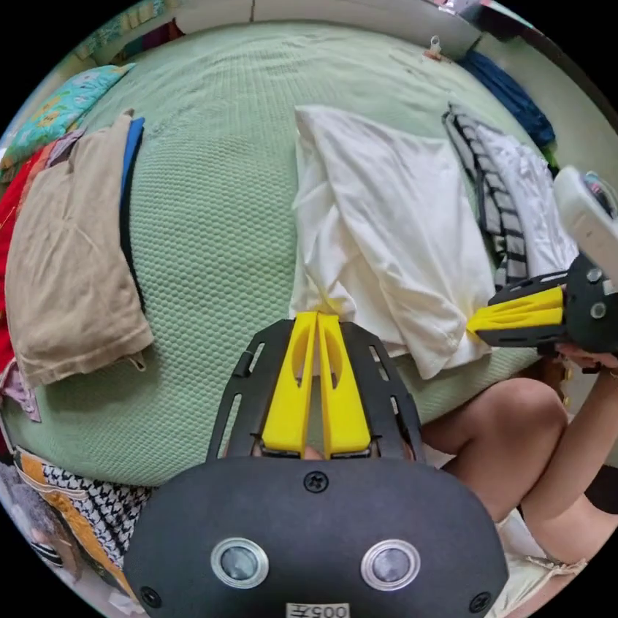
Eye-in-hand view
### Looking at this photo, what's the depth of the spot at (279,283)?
Looks like 23.0 cm.

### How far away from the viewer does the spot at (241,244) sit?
It's roughly 22.4 cm from the lens.

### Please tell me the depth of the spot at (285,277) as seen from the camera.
I'd say 23.1 cm.

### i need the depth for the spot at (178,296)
The depth is 21.4 cm.

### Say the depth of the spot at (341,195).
I'd say 20.2 cm.

